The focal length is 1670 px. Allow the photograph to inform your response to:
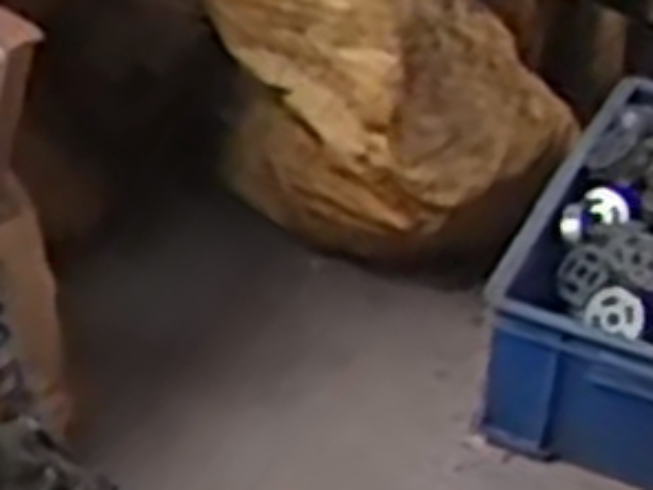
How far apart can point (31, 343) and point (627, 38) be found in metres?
0.78

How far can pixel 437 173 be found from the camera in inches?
58.77

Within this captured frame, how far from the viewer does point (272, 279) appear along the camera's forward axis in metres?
1.56

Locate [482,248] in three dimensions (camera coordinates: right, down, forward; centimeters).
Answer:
(14.9, 0.3, 159.4)

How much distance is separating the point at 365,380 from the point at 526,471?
0.553ft

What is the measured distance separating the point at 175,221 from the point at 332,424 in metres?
0.28

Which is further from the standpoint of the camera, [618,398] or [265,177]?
[265,177]

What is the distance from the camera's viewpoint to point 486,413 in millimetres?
1409

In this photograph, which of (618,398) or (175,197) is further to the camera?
(175,197)

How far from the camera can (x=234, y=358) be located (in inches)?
57.51

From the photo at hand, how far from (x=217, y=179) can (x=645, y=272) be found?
45.1 centimetres

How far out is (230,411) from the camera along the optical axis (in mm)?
1413

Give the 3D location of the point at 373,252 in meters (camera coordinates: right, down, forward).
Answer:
(0.045, 0.007, 1.568)

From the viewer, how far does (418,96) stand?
1541 millimetres

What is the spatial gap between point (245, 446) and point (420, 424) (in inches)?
6.02

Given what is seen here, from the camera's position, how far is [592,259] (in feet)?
4.68

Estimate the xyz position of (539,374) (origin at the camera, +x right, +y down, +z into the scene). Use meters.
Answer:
(0.173, 0.105, 1.356)

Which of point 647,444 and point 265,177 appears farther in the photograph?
point 265,177

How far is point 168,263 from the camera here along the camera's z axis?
1.51 meters

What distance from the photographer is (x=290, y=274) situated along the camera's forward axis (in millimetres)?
1577

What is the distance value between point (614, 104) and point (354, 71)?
15.63 inches
